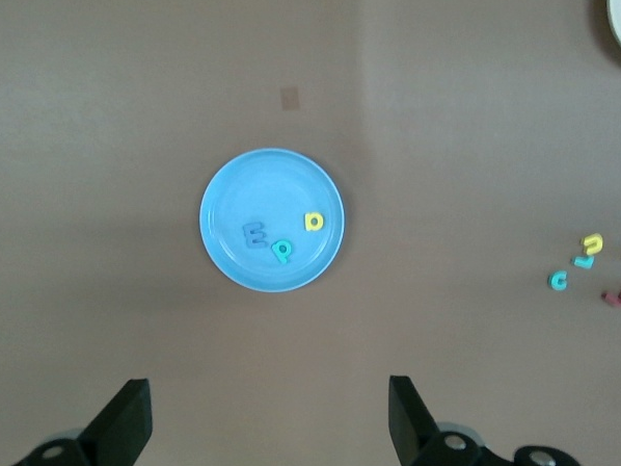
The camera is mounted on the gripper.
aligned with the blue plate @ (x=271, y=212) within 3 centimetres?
No.
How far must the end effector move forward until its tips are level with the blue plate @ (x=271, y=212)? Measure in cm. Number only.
40.6
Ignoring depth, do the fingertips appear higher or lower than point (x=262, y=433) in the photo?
Higher.
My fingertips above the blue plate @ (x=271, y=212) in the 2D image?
No.
